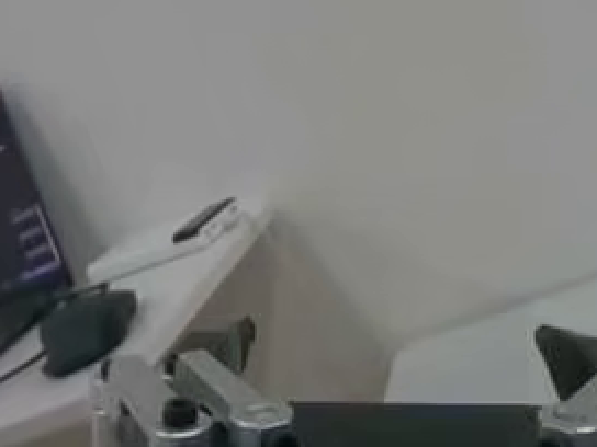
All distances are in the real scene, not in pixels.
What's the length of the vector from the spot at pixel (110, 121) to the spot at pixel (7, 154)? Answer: 12.8 cm.
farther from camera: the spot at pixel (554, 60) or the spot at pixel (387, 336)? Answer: The spot at pixel (387, 336).
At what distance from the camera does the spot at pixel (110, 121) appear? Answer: 81.7 cm.
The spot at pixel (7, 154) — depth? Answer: 84.4 cm.
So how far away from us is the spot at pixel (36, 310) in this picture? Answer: 79.2 cm.
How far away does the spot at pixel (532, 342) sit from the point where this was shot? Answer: 67.2 cm.
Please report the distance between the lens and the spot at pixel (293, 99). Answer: 74.6 cm.
